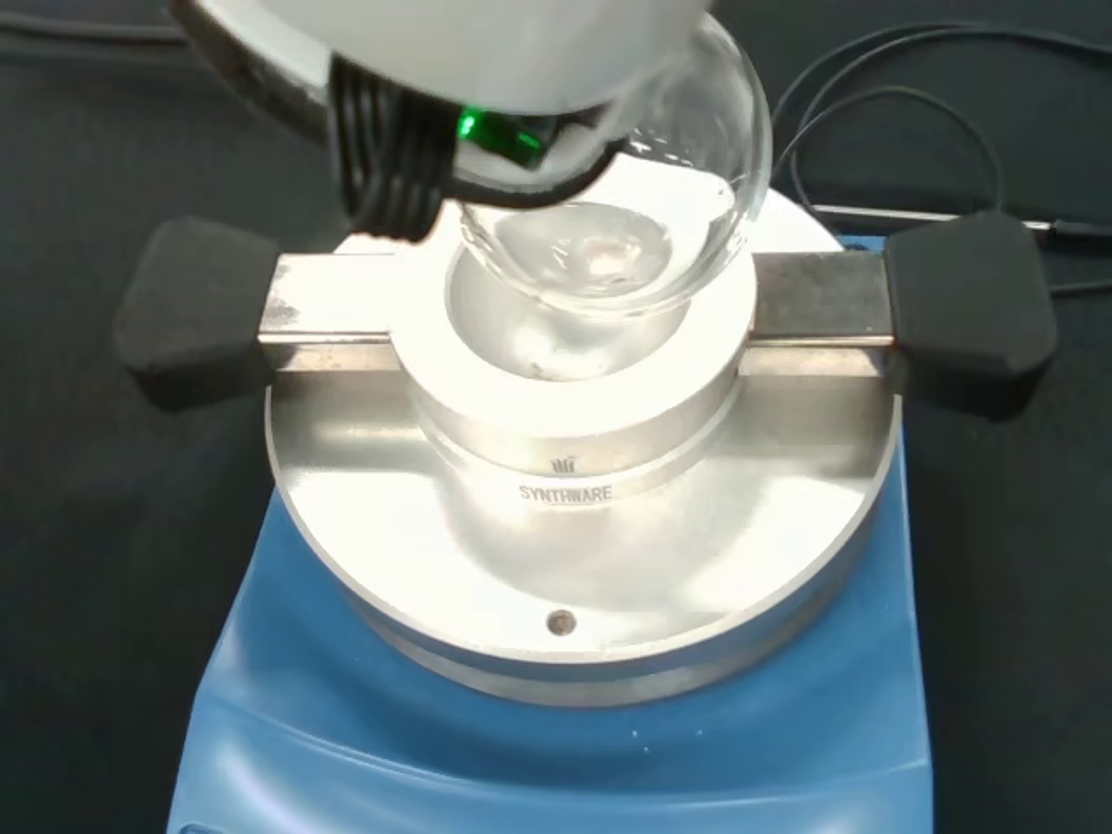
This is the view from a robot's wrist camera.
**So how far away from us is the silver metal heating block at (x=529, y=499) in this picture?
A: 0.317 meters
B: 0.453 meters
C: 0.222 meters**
C

